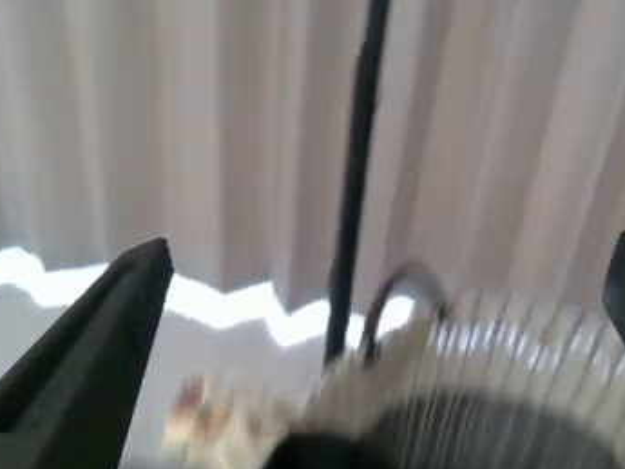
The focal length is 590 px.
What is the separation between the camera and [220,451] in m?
0.430

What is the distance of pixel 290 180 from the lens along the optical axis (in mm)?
1080

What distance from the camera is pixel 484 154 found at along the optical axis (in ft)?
3.415

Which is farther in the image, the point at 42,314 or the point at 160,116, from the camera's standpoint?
the point at 42,314

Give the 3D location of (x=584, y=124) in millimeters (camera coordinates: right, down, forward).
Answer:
(469, -191, 992)

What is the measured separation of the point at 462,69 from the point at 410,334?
0.518 m

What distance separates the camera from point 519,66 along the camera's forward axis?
3.169ft

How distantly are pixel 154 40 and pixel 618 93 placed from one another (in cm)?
79.1

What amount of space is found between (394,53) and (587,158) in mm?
388

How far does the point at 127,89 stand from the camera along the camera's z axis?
108.4 centimetres

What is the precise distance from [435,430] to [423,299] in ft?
0.808

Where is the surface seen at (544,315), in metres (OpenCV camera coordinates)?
(0.298, 0.104, 0.731)

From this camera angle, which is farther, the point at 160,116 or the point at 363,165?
the point at 160,116

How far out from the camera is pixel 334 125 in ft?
3.448

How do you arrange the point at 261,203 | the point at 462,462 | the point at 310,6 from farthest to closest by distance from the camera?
the point at 261,203 > the point at 310,6 > the point at 462,462

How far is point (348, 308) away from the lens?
0.686 m

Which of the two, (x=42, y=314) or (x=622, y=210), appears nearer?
(x=622, y=210)

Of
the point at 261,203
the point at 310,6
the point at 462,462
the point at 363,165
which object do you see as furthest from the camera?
the point at 261,203

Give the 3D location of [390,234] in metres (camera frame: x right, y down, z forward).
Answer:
(0.149, 0.000, 1.109)

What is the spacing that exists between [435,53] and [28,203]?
0.842 m

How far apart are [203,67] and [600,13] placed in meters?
0.658

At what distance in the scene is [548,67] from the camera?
96.2 cm

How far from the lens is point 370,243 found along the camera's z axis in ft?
3.696
